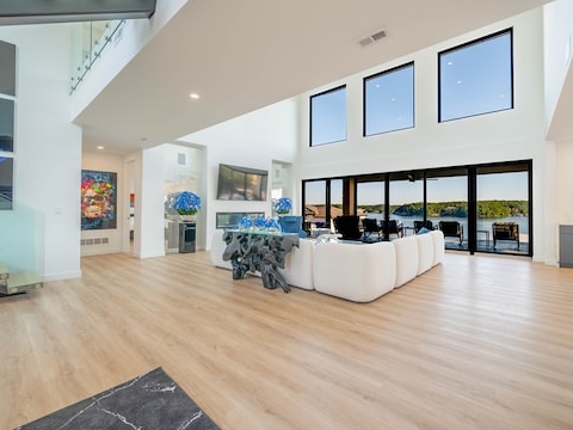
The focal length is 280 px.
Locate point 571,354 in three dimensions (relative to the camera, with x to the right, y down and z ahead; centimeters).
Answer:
(235, 114, 209)

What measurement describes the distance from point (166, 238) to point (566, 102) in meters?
9.11

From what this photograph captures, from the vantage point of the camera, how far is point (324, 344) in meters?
2.56

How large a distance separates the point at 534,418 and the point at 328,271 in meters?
2.52

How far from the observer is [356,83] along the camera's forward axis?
30.9 ft

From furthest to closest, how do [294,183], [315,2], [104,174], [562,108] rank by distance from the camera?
[294,183], [104,174], [562,108], [315,2]

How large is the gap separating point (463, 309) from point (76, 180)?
6677 millimetres

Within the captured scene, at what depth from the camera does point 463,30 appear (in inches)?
88.4

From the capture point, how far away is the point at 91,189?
26.9ft

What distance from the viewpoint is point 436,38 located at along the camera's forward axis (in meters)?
2.37

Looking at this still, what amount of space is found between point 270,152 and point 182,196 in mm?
3648

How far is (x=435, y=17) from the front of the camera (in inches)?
81.1

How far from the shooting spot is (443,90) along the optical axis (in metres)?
7.35

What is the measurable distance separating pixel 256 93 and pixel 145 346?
10.1ft

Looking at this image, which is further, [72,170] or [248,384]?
[72,170]

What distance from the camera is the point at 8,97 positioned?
5.03 m

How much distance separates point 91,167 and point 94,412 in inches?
310

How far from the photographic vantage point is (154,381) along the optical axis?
7.26 feet

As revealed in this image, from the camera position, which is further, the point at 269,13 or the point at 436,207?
the point at 436,207

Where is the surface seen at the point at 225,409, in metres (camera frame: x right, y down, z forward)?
(-0.35, 1.18, 1.85)

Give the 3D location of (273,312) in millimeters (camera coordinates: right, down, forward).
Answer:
(-111, 1131, 3425)

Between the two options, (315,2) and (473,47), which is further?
(473,47)

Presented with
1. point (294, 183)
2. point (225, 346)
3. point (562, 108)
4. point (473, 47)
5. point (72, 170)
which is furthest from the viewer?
point (294, 183)
